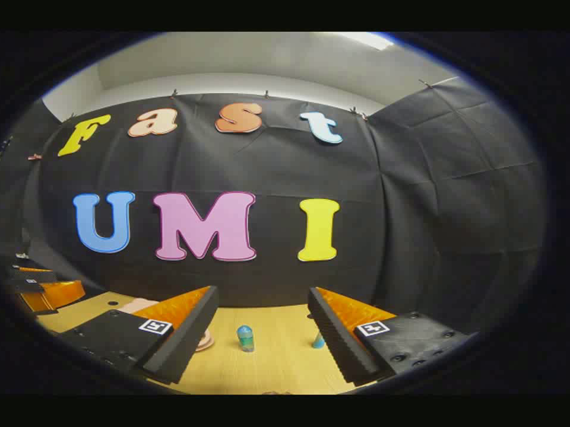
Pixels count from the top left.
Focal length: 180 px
Where in the image can you see any bottles? Answer: (246,338)
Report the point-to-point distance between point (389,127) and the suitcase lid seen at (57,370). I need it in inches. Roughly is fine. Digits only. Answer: no suitcase lid visible
Okay, point (249,195) versus point (336,153): which one's closer to the camera? Answer: point (249,195)
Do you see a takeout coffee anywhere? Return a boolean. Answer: false
Of point (137,267) and point (364,272), which one is farther from the camera? Answer: point (364,272)
